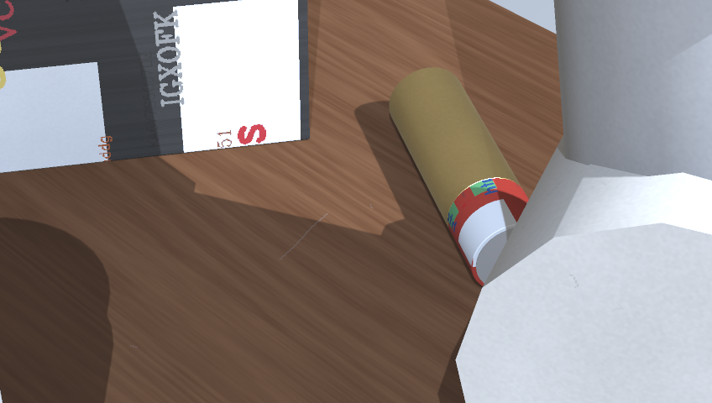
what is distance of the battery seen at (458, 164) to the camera 415 millimetres
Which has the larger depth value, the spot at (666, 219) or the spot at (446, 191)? the spot at (446, 191)
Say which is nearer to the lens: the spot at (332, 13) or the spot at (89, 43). the spot at (89, 43)
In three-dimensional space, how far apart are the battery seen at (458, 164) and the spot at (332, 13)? 110 millimetres
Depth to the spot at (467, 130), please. 425 millimetres
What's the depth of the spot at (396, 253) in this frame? 419 millimetres
